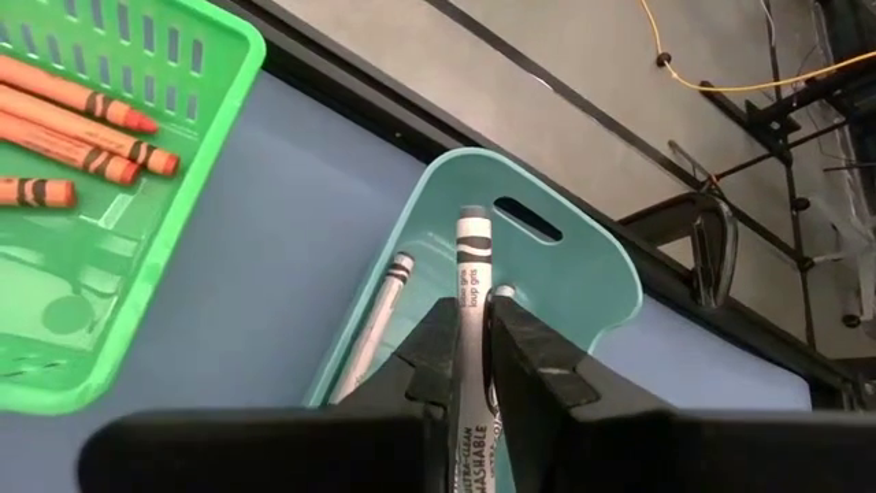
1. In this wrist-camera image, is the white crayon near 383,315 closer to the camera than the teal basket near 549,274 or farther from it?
closer
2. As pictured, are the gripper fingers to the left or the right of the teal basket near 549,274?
left
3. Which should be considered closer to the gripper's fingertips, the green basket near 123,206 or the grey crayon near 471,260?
grey crayon
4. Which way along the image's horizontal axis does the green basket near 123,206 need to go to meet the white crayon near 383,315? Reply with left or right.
right
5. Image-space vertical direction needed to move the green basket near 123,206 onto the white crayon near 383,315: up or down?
down
